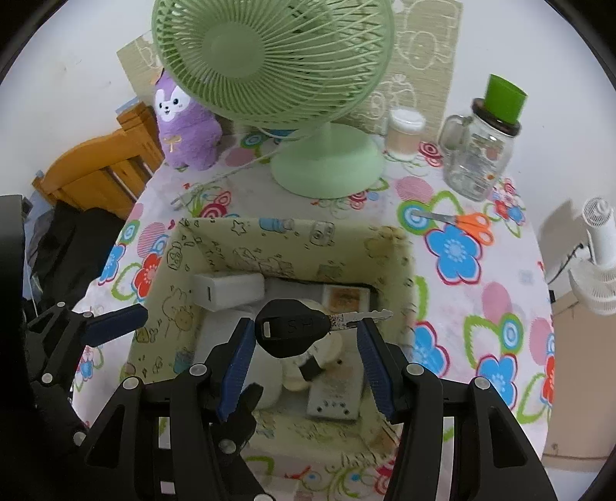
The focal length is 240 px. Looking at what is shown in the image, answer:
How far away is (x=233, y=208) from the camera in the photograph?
319mm

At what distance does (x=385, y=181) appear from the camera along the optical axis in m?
0.311

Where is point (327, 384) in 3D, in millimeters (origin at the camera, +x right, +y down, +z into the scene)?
(18, 101, 180)

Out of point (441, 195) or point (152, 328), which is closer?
point (152, 328)

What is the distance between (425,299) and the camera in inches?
9.08

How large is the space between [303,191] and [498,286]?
287 millimetres

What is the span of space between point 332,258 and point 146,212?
1.161 feet

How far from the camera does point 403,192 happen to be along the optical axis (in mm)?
299

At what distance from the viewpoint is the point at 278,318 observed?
119mm

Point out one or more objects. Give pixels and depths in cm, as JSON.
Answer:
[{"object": "black-headed key", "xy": [298, 332], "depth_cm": 11.8}, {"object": "fabric box", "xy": [293, 239], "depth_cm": 17.9}]

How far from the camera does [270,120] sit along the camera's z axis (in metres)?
0.192

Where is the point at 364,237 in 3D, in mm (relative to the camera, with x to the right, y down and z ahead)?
(41, -19, 163)

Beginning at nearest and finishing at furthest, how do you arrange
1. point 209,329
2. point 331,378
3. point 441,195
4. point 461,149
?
point 331,378, point 209,329, point 461,149, point 441,195

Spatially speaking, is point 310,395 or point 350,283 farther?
point 350,283

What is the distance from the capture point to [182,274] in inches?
7.59

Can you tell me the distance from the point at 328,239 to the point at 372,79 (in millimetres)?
136

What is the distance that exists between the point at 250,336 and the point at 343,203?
234mm

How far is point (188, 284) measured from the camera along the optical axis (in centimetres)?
20.2
